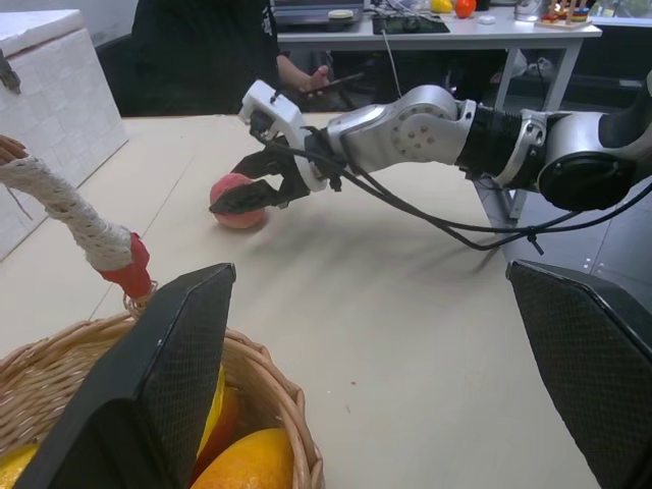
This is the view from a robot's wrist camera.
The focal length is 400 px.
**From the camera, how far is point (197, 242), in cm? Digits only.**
46.0

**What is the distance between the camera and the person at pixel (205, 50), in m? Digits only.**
0.917

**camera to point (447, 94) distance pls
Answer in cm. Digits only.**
35.4

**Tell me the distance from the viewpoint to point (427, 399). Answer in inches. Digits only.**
11.8

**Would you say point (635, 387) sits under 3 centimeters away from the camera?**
Nope.

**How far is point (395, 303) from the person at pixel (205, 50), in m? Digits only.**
0.816

